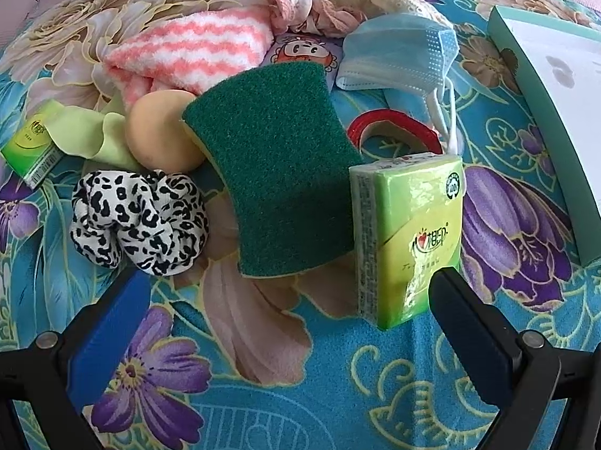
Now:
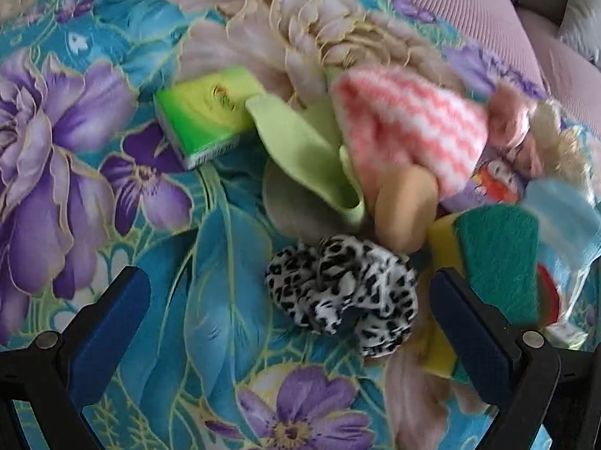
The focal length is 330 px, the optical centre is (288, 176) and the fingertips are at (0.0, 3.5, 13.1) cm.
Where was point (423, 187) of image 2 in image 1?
[162, 104]
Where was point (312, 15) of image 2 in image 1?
[116, 26]
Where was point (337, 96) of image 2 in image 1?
[113, 77]
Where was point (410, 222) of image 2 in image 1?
[156, 139]
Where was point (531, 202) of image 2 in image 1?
[348, 56]
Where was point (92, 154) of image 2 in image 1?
out of view
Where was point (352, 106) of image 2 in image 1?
[126, 77]
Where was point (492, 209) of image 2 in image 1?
[227, 82]
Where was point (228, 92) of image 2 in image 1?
[40, 121]
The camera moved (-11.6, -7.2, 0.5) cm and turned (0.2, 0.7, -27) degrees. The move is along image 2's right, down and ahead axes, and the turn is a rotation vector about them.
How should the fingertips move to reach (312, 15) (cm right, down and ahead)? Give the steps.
Same point in image 1: (116, 26)
Lens distortion: too large to triangulate
Depth ≈ 28.3 cm
Right of the camera ≈ 2.3 cm
Down from the camera ≈ -15.2 cm
From the fingertips = (right, down, depth) - fingertips = (2.3, -15.2, 28.3) - (0.0, 3.5, 13.1) = (2.3, -18.7, 15.2) cm
Between the fingers? no
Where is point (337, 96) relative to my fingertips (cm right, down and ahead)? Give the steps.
Same point in image 1: (113, 77)
Lens distortion: too large to triangulate
Depth ≈ 20.3 cm
Right of the camera ≈ 3.1 cm
Down from the camera ≈ -5.1 cm
From the fingertips = (right, down, depth) - fingertips = (3.1, -5.1, 20.3) - (0.0, 3.5, 13.1) = (3.1, -8.6, 7.2) cm
Between the fingers? no
